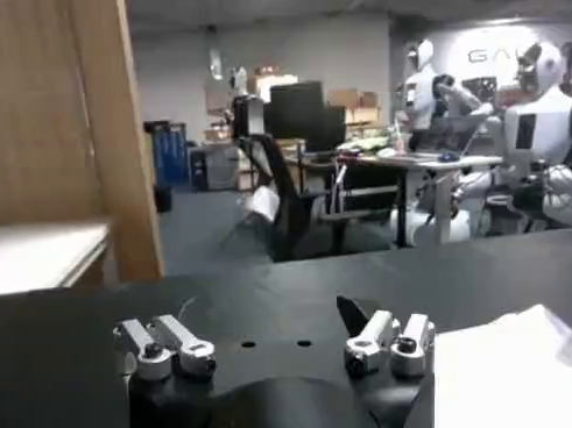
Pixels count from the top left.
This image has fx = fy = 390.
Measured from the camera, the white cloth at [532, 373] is 1 ft away.
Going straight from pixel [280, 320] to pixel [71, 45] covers 4 ft.
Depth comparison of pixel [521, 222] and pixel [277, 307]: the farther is pixel [521, 222].
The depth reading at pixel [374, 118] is 25 ft.
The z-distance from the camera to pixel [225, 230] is 14 ft.
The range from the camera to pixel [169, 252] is 11 ft.
